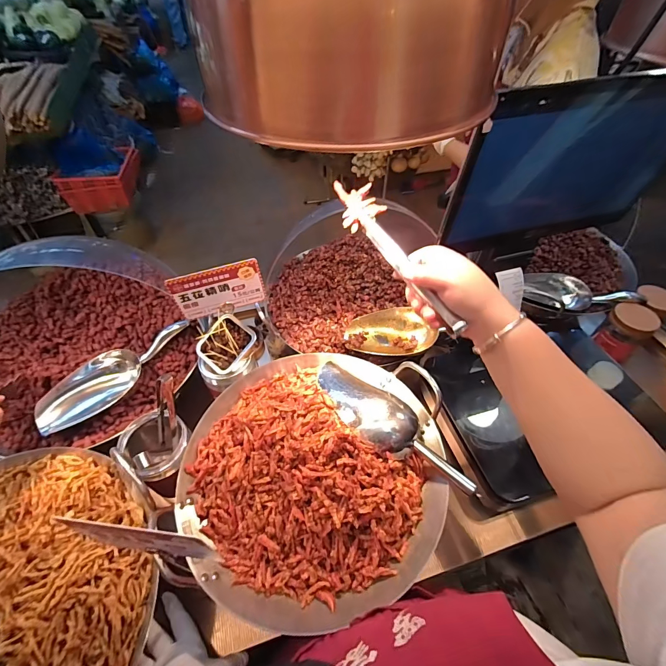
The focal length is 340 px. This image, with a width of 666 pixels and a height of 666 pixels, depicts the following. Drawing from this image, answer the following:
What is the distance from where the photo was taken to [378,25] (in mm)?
248

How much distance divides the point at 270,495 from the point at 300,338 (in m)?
0.30

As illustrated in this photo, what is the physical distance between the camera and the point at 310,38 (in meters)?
0.25

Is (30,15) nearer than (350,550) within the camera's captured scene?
No

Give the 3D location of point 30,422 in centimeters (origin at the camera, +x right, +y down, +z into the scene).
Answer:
(-48.1, 14.3, 54.0)

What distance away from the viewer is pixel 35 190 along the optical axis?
6.081ft

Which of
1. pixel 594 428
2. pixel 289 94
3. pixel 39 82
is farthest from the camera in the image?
pixel 39 82

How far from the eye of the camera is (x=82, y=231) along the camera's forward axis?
2.14m

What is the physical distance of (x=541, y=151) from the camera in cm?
86.1

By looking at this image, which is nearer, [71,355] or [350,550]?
[350,550]

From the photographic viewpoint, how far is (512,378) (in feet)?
1.18

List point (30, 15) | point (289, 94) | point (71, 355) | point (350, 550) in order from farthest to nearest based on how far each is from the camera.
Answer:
point (30, 15) → point (71, 355) → point (350, 550) → point (289, 94)

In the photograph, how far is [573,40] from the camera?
2.218 feet

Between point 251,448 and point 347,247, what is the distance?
42.9 centimetres

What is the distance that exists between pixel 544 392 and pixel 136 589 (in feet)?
1.65

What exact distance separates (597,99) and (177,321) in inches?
37.81

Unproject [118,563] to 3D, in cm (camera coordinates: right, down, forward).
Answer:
(-25.6, 27.5, 40.6)

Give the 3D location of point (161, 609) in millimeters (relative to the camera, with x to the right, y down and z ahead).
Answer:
(-225, 363, 446)

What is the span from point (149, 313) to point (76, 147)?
1898 mm

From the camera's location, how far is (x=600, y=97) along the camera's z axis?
2.306ft

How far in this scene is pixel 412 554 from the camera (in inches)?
17.30

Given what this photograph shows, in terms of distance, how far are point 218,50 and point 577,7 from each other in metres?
0.84

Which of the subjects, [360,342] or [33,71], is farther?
[33,71]
